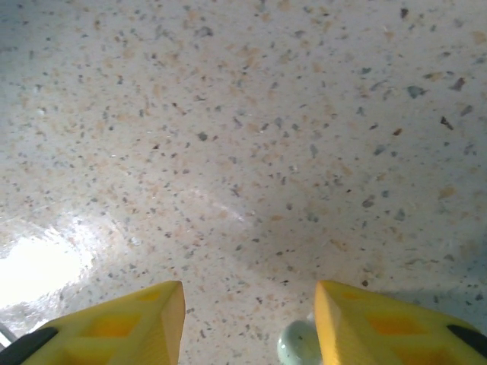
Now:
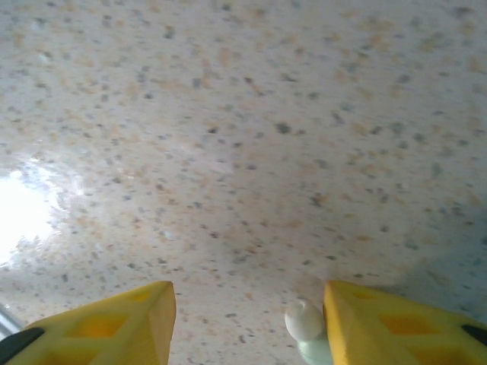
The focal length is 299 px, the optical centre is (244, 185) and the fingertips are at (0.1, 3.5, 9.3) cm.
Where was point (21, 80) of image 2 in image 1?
[27, 131]
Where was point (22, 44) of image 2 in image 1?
[27, 104]
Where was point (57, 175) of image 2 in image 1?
[53, 202]
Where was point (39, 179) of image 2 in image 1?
[41, 208]
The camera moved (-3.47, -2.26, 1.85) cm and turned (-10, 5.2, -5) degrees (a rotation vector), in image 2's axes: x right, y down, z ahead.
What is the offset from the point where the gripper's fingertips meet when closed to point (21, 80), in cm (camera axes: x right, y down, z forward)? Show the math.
Same point in image 1: (27, 131)
Lens distortion: small
With the camera's turn undone = (27, 131) rotated by (10, -5.2, 5) degrees = (-23, 45)
Parallax in x = -23 − 21 = -44 px
Pixels from centre = -23 − 244 = -267 px
Depth = (focal length × move right − pixels from centre × move ahead) / parallax = (299 × (-3.47) − (-267) × 1.85) / (-44) = (-1037.53 − (-493.95)) / (-44) = -543.58 / (-44) = 12.4 cm
Right of the camera ≈ -9.4 cm
Down from the camera ≈ -4.4 cm
From the fingertips = (right, down, depth) − fingertips = (-9.4, -4.4, 12.4) − (0.1, 3.5, 9.3) = (-9.5, -7.9, 3.1) cm
Between the fingers? no
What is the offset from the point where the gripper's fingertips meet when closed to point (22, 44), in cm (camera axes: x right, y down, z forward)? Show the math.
Same point in image 1: (27, 104)
Lens distortion: small
With the camera's turn undone = (27, 104) rotated by (10, -5.2, 5) degrees = (-25, 12)
Parallax in x = -25 − 22 = -47 px
Pixels from centre = -25 − 244 = -269 px
Depth = (focal length × move right − pixels from centre × move ahead) / parallax = (299 × (-3.47) − (-269) × 1.85) / (-47) = (-1037.53 − (-497.65)) / (-47) = -539.88 / (-47) = 11.5 cm
Right of the camera ≈ -8.7 cm
Down from the camera ≈ -5.5 cm
From the fingertips = (right, down, depth) − fingertips = (-8.7, -5.5, 11.5) − (0.1, 3.5, 9.3) = (-8.8, -9.0, 2.2) cm
Between the fingers? no
